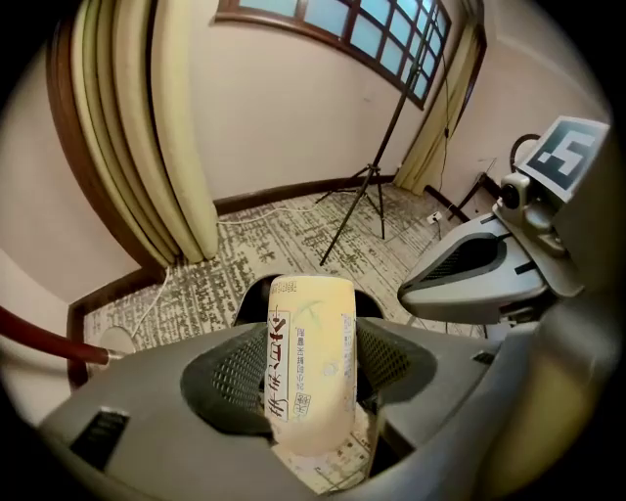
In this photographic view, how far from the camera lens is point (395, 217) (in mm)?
1114

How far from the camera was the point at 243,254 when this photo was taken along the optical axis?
2.125ft

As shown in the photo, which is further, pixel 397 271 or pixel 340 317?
pixel 397 271

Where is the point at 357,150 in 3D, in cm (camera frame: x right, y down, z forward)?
(36.7, -75.2, 97.1)

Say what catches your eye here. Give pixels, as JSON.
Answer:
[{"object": "curtains", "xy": [148, 128]}, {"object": "paper cup", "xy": [311, 392]}]

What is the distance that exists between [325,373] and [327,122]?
3.330ft

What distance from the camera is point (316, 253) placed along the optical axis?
2.411 ft

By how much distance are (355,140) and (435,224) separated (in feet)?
3.87

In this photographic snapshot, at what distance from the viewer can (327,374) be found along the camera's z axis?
8.1cm

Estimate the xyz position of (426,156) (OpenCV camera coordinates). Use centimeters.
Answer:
(139.7, -110.2, 130.1)

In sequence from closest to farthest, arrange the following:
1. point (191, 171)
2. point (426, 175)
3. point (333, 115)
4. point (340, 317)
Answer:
1. point (340, 317)
2. point (191, 171)
3. point (333, 115)
4. point (426, 175)

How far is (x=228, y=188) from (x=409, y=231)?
1288 millimetres

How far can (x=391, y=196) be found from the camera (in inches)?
53.57

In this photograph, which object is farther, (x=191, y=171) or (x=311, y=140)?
(x=311, y=140)

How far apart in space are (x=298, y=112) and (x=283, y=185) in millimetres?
432

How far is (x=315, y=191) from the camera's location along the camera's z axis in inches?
41.52

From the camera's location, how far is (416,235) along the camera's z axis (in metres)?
1.03

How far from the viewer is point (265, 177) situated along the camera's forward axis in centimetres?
77.4
